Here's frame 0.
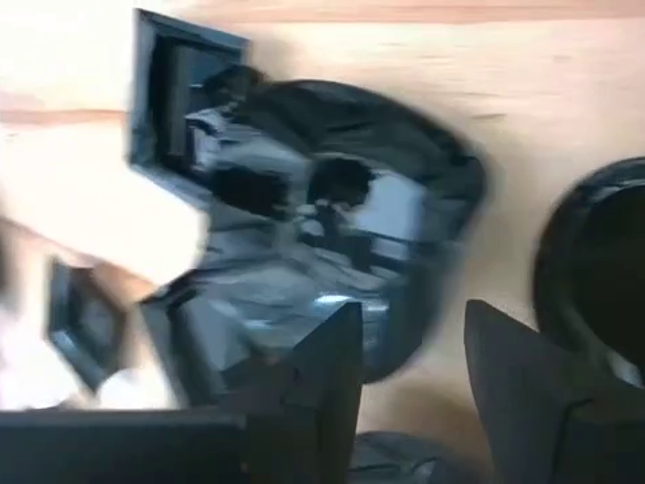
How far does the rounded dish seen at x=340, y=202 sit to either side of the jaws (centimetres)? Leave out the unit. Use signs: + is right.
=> -2.0
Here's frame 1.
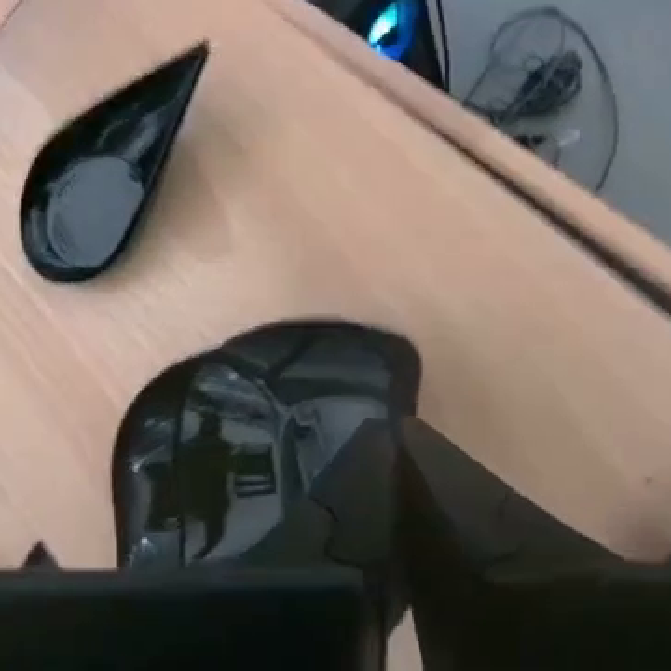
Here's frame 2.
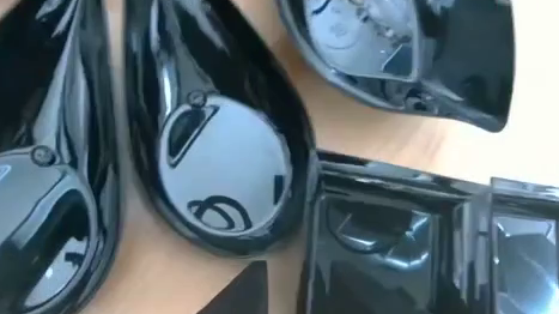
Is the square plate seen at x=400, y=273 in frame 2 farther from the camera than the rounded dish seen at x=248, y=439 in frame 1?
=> No.
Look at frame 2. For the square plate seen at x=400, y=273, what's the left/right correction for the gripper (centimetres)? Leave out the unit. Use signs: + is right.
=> 3.3
